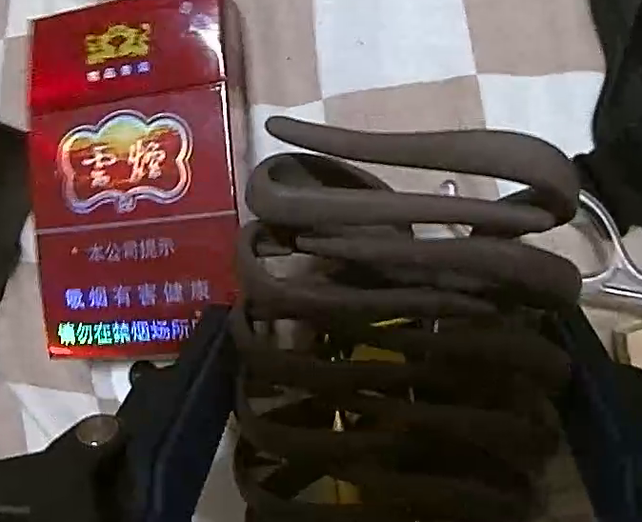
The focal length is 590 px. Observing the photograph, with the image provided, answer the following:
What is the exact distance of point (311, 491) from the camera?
0.340 feet

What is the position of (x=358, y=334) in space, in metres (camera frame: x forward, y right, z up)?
(0.094, 0.006, -0.012)

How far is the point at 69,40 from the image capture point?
134mm

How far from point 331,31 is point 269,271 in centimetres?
7.6

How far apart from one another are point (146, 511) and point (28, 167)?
0.380 ft

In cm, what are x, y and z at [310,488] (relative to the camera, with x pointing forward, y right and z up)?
(10.4, -0.3, -4.3)

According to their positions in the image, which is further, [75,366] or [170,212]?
[75,366]

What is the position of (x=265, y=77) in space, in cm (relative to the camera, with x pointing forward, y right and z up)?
(14.7, -1.5, 4.7)

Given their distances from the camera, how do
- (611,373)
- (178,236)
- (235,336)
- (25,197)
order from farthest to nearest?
(25,197) > (178,236) > (235,336) > (611,373)

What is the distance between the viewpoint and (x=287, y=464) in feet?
0.335

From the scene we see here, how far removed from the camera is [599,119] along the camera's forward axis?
0.404 feet

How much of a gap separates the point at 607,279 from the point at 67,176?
0.130 meters

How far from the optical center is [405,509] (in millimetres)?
94

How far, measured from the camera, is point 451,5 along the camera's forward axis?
13.6cm

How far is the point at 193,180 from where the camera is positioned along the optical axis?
0.418ft

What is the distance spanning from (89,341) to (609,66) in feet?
0.471

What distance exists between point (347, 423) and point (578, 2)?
4.54 inches

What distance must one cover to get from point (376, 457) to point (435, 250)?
0.120ft

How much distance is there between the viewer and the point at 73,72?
0.438ft

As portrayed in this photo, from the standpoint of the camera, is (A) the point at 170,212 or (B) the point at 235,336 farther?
(A) the point at 170,212

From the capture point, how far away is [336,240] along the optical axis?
0.092 m

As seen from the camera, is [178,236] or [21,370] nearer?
[178,236]

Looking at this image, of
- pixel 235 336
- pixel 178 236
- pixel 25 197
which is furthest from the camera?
pixel 25 197
